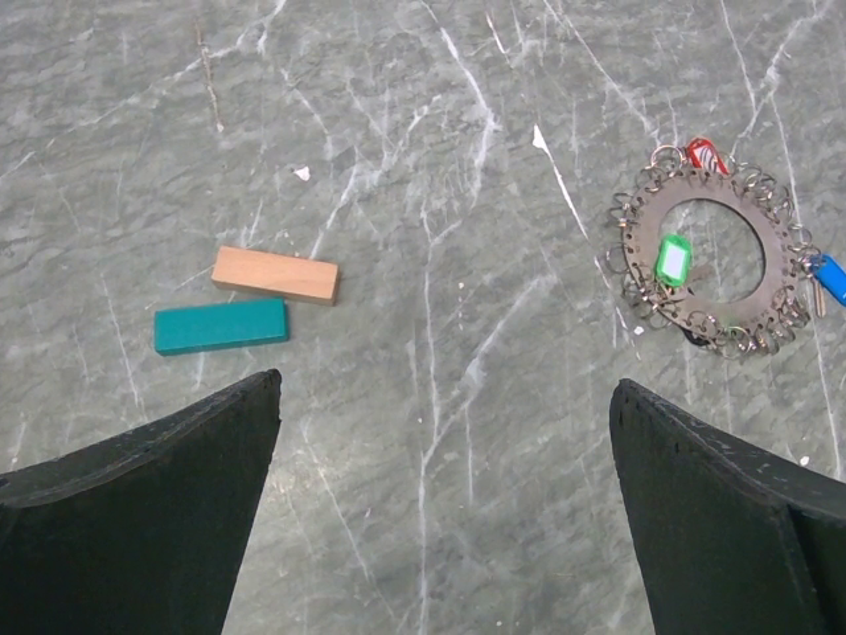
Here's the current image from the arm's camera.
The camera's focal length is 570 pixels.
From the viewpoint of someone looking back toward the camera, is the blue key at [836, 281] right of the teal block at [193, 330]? no
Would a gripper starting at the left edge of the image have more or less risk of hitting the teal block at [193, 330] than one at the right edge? more
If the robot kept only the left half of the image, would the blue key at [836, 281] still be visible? no
